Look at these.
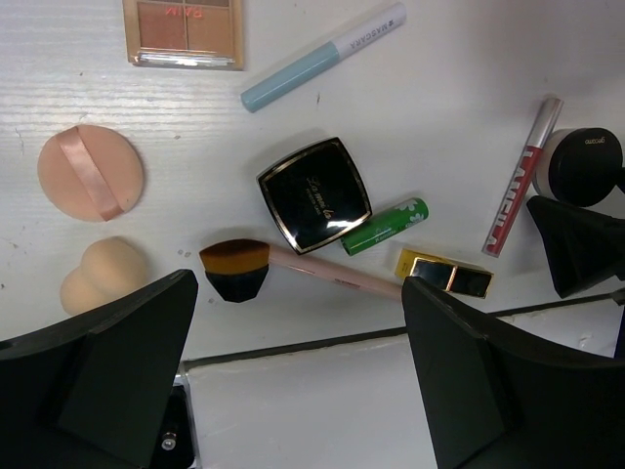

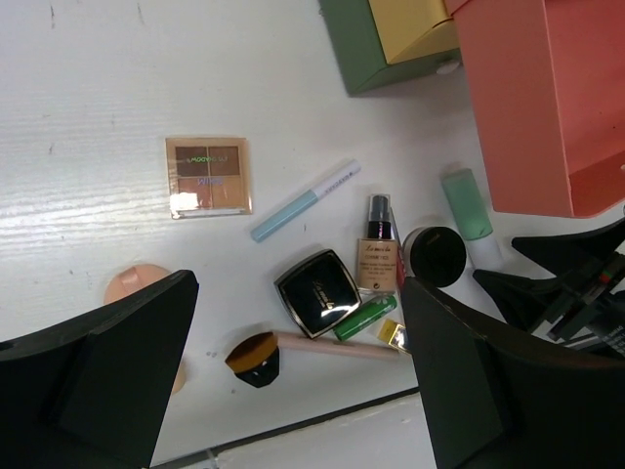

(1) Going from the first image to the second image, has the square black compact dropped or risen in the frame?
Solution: Dropped.
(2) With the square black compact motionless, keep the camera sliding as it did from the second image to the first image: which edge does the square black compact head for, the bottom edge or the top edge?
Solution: The top edge.
